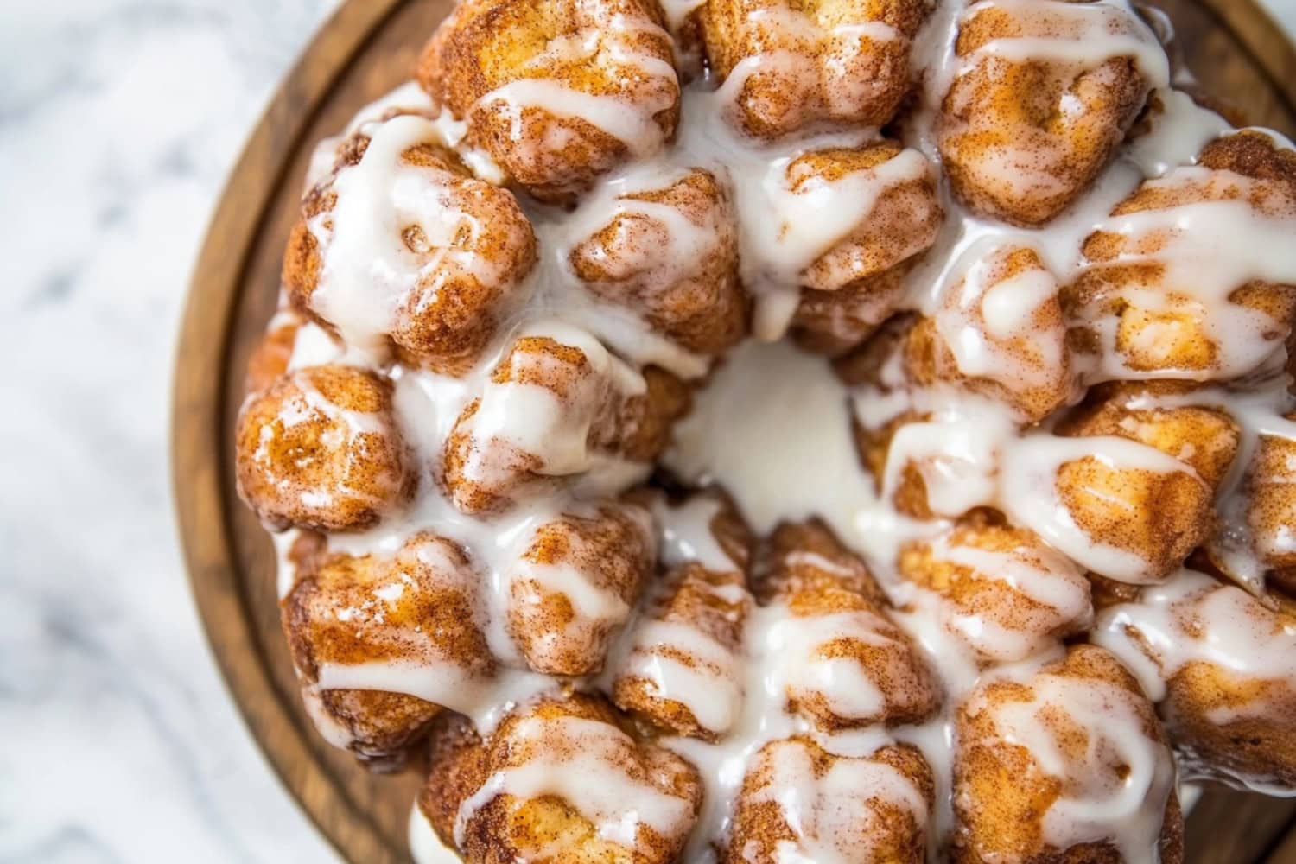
the golden brown dough ball located at (414,249) how wide
Use m. No need to be exact.
=> 0.04 metres
If I'm looking through this camera, how far away is the golden brown dough ball located at (414,249) (m)? No need to be exact.
=> 0.36 metres
